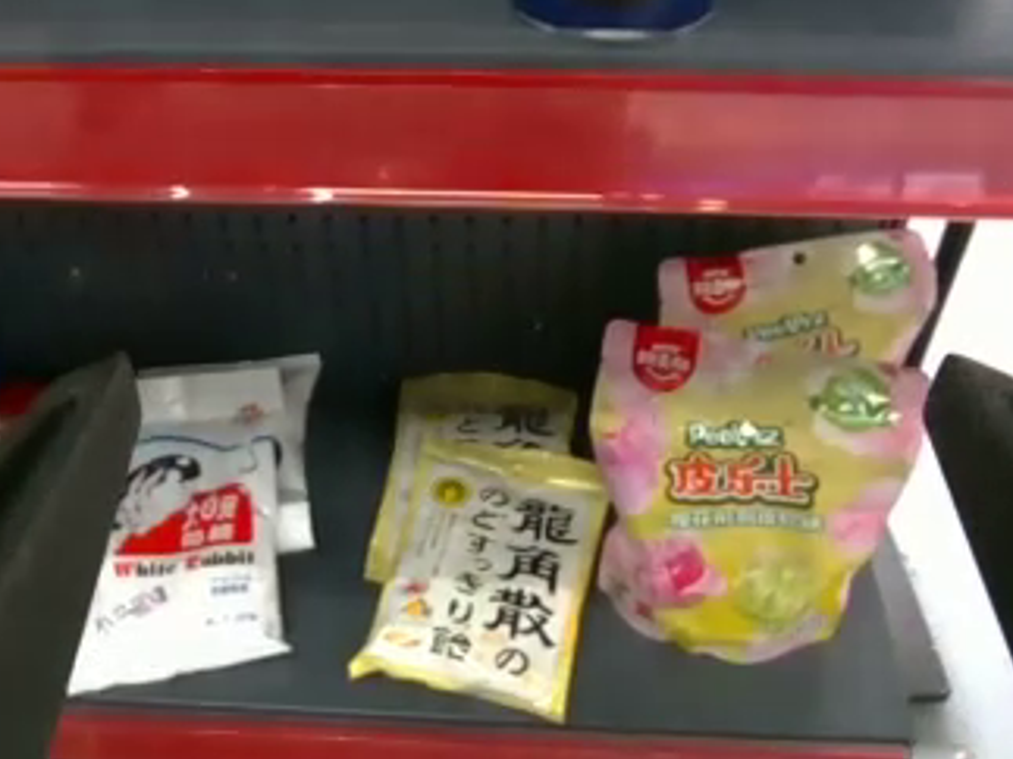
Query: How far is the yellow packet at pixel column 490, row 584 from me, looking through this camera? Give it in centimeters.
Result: That's 65.9 centimeters.
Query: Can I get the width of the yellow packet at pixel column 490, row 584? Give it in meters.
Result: It's about 0.120 meters across.
